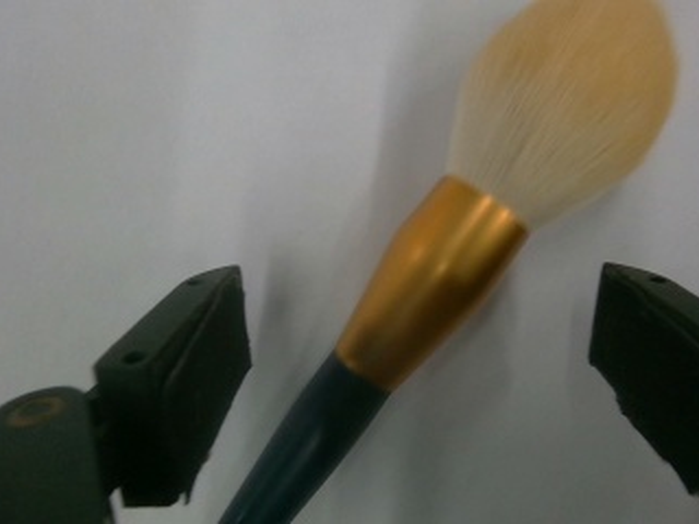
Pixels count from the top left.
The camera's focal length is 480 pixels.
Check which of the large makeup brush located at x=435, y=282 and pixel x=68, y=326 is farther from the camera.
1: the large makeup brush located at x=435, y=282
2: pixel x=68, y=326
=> 2: pixel x=68, y=326
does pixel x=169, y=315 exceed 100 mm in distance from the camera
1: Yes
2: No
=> 2: No
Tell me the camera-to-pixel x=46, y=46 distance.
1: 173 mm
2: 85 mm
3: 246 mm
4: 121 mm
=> 4: 121 mm
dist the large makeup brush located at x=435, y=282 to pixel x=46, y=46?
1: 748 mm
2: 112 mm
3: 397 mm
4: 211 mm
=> 2: 112 mm
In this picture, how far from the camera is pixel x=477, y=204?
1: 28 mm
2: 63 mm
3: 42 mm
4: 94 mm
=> 4: 94 mm
